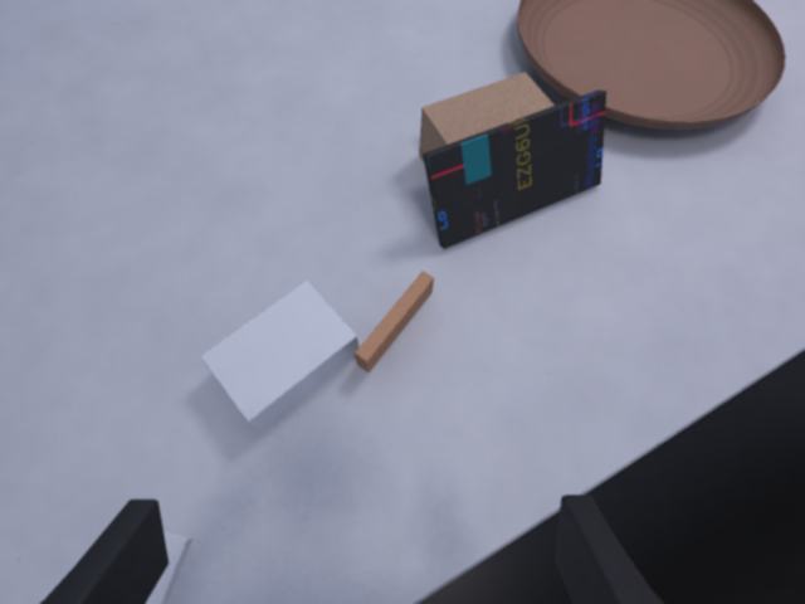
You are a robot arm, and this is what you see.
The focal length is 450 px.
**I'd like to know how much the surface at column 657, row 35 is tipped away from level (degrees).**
0°.

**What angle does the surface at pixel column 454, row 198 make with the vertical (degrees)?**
30°.

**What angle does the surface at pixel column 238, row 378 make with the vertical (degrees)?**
90°.

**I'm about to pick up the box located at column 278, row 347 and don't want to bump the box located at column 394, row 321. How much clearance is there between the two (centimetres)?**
0.5 cm.

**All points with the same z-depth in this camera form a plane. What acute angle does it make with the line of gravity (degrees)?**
64°.

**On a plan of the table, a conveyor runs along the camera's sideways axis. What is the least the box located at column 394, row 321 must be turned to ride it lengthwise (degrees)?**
54°.

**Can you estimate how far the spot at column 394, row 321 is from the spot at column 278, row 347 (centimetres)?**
8.5 cm.

